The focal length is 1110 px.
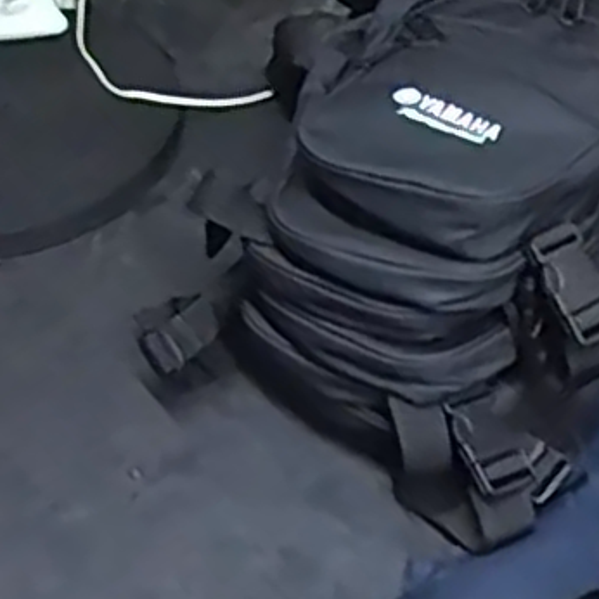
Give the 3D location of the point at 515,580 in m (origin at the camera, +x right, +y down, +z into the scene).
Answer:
(0.104, 0.134, 0.557)

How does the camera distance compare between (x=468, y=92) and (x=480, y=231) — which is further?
(x=468, y=92)

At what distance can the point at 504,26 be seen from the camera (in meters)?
0.664

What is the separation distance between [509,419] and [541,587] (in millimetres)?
89

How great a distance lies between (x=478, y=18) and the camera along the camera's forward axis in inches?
26.81

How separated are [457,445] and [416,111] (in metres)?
0.176

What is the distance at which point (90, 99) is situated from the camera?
87.6 cm

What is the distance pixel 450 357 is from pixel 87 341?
264 millimetres

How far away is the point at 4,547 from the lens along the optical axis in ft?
2.009

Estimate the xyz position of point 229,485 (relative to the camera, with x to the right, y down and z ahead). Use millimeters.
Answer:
(-40, 104, 640)

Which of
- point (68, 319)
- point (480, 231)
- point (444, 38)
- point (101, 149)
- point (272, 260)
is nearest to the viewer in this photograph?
point (480, 231)

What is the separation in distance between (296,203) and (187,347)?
11.7cm

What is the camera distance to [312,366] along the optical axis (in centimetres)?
61.7

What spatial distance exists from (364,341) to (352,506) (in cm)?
9.5

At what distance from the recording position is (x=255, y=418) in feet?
2.193

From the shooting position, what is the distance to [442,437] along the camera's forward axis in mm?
587

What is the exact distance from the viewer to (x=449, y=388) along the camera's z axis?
0.580m

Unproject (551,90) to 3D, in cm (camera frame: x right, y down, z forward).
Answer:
(13.8, -11.4, 60.6)

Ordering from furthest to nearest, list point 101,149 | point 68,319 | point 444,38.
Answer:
point 101,149 > point 68,319 > point 444,38

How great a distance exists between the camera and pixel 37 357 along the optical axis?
0.713 m

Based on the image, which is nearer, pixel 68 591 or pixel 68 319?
pixel 68 591

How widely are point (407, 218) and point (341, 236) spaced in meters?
0.039

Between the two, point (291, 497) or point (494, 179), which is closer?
point (494, 179)
